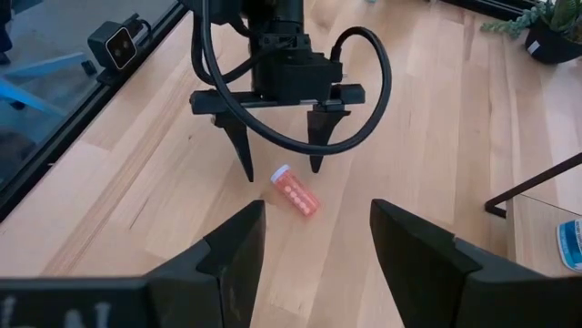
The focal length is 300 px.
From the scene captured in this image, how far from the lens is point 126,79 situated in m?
0.414

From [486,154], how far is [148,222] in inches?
18.04

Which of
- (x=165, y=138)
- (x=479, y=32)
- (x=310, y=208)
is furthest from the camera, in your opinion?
(x=479, y=32)

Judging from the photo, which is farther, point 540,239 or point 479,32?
point 479,32

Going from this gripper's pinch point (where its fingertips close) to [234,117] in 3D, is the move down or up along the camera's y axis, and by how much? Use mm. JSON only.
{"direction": "up", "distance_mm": 60}

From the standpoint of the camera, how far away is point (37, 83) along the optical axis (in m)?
1.347

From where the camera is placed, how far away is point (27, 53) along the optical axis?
1413 millimetres

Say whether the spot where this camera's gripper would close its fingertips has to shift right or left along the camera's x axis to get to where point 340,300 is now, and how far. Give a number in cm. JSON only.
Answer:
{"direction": "right", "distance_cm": 4.3}

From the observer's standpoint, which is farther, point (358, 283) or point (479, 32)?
point (479, 32)

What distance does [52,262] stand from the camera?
28.9 cm

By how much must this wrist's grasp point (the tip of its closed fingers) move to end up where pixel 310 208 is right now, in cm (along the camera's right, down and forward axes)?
(1.4, 3.6, 23.5)

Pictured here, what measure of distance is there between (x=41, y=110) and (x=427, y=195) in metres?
1.528

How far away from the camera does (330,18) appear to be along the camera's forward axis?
53.0 centimetres

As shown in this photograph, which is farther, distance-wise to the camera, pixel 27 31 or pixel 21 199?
pixel 27 31

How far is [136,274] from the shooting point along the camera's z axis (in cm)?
29.2

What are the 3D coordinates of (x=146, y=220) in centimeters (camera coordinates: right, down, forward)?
(-15.6, 6.4, 32.0)

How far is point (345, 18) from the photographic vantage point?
1.757 ft

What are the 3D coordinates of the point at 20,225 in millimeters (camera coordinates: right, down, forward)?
(-280, 66, 303)

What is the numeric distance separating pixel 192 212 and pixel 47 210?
0.498 feet

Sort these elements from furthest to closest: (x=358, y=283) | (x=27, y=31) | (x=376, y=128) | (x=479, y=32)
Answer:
(x=27, y=31) > (x=479, y=32) > (x=376, y=128) > (x=358, y=283)

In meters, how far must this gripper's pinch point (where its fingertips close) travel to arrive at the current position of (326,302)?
0.231

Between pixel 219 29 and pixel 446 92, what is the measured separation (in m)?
0.385

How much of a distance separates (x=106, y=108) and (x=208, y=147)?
14.7 centimetres

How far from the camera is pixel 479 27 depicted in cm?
57.4

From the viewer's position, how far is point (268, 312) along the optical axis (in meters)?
0.291

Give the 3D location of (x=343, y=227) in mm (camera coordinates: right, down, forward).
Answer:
(63, 76, 343)

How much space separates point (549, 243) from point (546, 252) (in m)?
0.013
